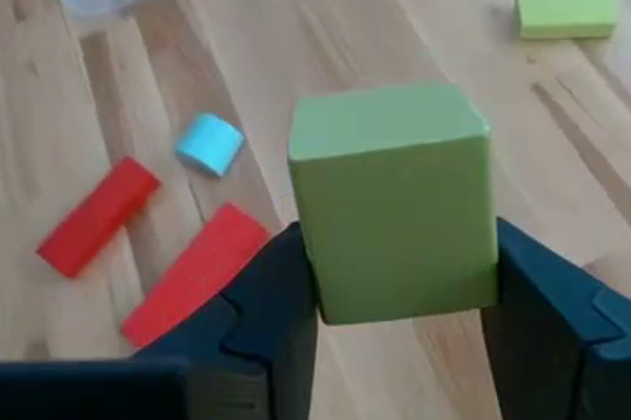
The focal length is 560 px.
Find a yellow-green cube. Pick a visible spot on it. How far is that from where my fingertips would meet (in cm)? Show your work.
Where the fingertips would meet: at (393, 243), depth: about 10.9 cm
Yellow-green cube: at (397, 219), depth: about 8.5 cm
Ahead = object depth - fingertip depth = 8.5 - 10.9 = -2.4 cm
Right of the fingertips: about -0.2 cm
Down from the fingertips: about -0.8 cm
Total distance = sqrt(ahead^2 + right^2 + down^2) = sqrt((-2.4)^2 + (-0.2)^2 + (-0.8)^2) = 2.5 cm
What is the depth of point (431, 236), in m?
0.09
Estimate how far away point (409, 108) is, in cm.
9.3
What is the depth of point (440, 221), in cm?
8.5
